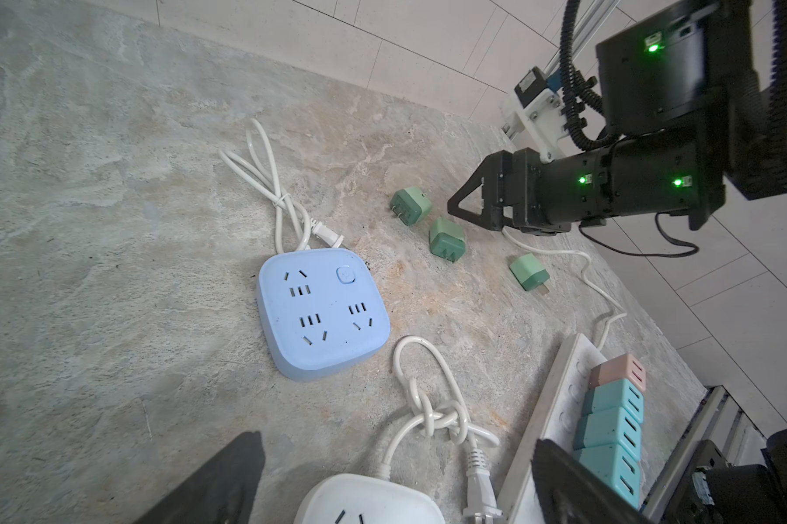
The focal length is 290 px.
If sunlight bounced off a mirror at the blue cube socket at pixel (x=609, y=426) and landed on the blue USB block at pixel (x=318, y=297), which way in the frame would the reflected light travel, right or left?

Left

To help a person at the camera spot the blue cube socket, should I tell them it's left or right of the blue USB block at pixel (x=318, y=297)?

Right

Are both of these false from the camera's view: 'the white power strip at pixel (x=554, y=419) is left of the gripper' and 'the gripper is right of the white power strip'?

Yes

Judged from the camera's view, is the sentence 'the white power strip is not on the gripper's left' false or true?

True

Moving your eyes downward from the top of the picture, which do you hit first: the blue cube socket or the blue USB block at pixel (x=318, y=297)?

The blue USB block

